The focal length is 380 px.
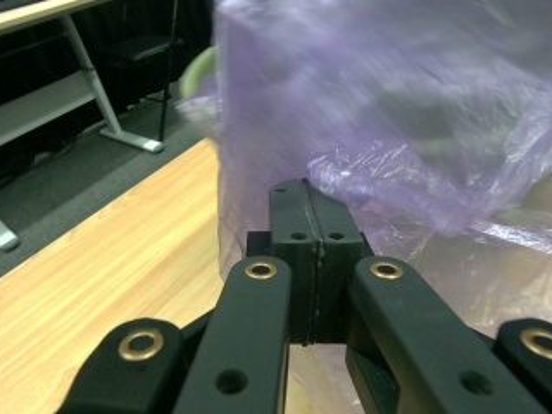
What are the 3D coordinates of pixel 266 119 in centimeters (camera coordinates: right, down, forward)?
(-0.4, -3.2, 14.0)

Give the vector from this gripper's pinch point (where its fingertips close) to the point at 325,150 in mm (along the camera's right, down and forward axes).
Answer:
(9, -22, 21)

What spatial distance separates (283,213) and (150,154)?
1895mm

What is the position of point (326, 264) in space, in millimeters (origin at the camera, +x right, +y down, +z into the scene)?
(12, 13, 85)

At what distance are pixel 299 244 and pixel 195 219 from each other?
1.158ft

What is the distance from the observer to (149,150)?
6.090 feet

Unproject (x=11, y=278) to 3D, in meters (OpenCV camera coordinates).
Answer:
(-0.280, 0.076, 0.389)

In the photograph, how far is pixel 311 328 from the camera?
90mm

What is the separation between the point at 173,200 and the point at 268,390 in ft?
1.40

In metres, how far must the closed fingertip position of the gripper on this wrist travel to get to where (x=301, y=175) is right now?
0.03

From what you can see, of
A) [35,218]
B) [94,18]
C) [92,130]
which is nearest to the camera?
[35,218]

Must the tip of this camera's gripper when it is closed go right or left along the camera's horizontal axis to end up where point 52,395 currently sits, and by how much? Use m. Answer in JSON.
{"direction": "left", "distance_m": 0.179}

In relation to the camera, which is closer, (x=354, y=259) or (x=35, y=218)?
(x=354, y=259)

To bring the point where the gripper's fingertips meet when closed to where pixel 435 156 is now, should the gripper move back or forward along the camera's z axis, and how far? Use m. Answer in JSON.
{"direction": "forward", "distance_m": 0.028}

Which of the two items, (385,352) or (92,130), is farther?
(92,130)

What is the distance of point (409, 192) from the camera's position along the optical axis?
0.13 meters

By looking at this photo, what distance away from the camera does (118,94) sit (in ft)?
6.98

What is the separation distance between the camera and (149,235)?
1.355ft

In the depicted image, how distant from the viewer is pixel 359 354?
0.08m

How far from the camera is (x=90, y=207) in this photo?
5.190ft

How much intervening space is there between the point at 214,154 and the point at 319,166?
420mm

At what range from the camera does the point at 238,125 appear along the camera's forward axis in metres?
0.14

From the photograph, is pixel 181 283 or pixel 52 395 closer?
pixel 52 395

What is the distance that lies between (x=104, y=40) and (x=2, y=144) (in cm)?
78.1

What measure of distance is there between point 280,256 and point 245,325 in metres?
0.03

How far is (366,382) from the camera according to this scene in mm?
73

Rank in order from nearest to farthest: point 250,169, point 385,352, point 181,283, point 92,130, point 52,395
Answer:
point 385,352
point 250,169
point 52,395
point 181,283
point 92,130
